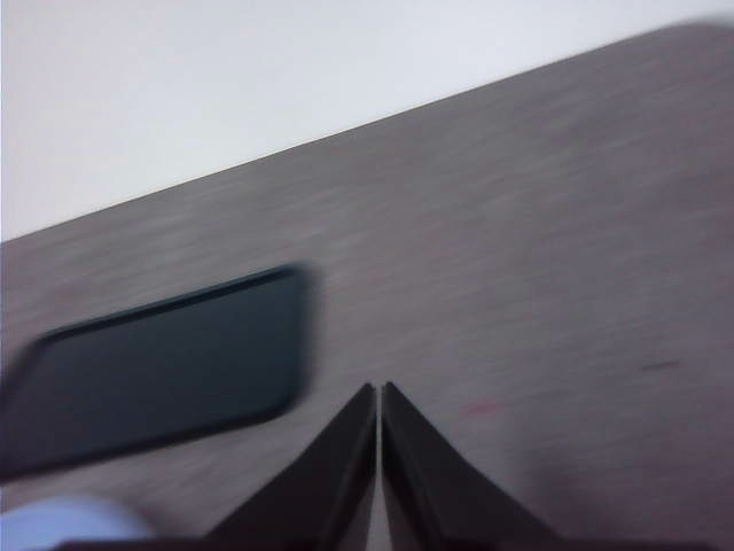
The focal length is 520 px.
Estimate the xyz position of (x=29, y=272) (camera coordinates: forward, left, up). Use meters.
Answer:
(0.635, 0.424, 0.002)

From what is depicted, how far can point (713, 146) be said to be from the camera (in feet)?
1.349

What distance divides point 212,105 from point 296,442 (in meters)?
0.558

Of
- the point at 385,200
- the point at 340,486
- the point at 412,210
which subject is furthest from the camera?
the point at 385,200

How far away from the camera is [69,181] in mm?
741

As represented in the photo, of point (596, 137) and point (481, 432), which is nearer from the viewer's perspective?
point (481, 432)

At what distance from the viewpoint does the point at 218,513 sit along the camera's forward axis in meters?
0.262

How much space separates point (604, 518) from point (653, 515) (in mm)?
18

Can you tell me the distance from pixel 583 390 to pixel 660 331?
57 millimetres

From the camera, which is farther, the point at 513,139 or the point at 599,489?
the point at 513,139

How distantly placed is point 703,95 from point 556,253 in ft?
0.909

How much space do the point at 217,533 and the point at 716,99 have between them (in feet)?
1.853

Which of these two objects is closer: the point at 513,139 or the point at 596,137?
the point at 596,137

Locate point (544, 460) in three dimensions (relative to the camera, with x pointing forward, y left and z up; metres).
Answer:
(0.234, -0.075, -0.084)

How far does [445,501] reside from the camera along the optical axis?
0.241 feet

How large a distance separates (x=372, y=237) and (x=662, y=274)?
227mm

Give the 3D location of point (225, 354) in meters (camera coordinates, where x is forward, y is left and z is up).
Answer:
(0.362, 0.106, -0.056)

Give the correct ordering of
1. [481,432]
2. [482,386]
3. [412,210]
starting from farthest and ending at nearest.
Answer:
[412,210] → [482,386] → [481,432]

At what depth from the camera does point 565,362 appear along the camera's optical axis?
10.87 inches

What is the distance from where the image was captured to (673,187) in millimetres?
382

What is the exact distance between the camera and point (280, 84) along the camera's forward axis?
0.698 meters

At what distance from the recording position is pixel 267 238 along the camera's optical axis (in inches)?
20.16

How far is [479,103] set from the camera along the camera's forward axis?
26.12 inches
